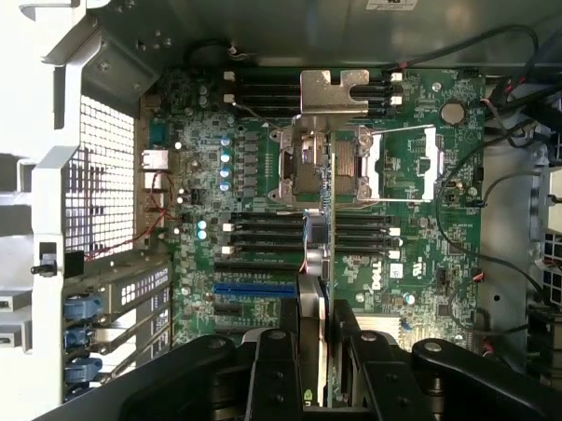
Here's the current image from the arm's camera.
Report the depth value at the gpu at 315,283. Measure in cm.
15.3 centimetres
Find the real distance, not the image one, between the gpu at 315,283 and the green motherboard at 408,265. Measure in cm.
20.8 centimetres
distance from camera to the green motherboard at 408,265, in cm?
33.3 centimetres
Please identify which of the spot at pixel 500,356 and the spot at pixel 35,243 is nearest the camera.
the spot at pixel 35,243
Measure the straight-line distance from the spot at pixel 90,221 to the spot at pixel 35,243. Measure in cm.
4.7 centimetres
